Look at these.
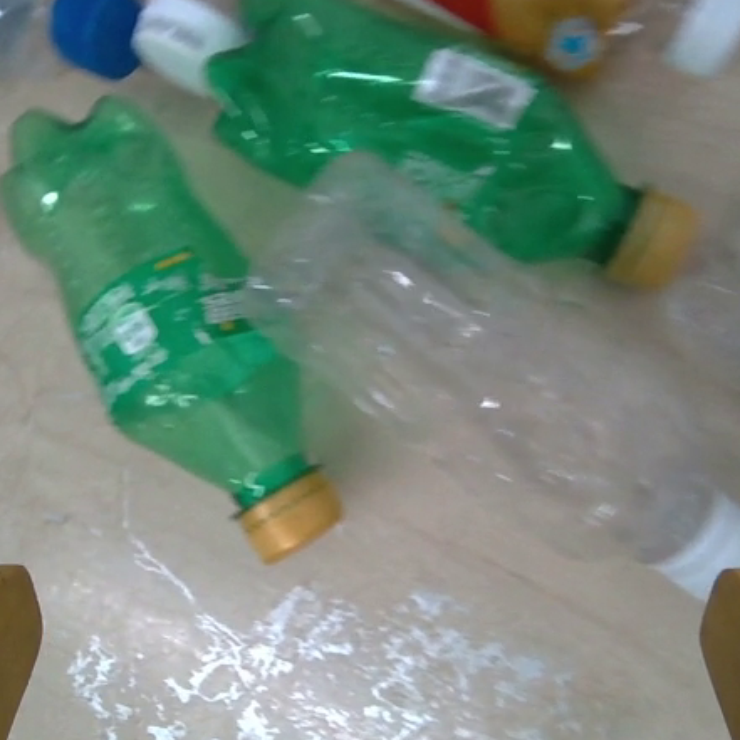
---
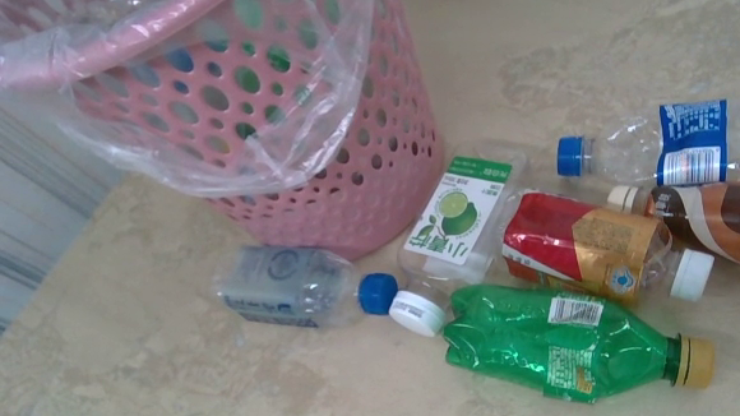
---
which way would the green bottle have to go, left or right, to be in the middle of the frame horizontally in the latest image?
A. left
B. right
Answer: A.
